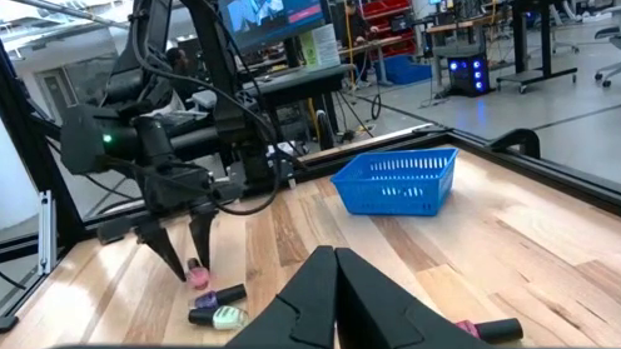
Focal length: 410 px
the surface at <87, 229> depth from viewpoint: 0.73 m
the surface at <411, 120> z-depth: 4.39 m
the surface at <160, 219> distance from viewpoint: 0.49 m
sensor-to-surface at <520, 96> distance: 4.33 m
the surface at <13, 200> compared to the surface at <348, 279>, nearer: the surface at <348, 279>
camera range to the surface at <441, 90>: 5.21 m
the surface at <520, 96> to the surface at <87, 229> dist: 4.54 m
